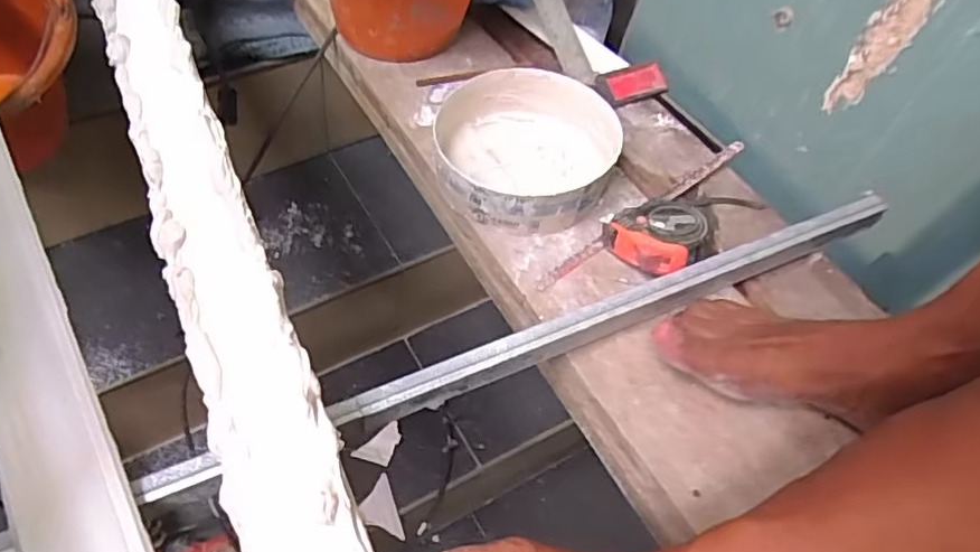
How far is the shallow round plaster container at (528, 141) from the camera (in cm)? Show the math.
Opposite edges: (433, 144), (624, 144)
True span ≈ 19.4 cm
Span in the image = 624 - 433 = 191 px
Focal length ≈ 660 px
Distance = focal length · true span / span in the image = 660 · 19.4 / 191 = 67.0 cm
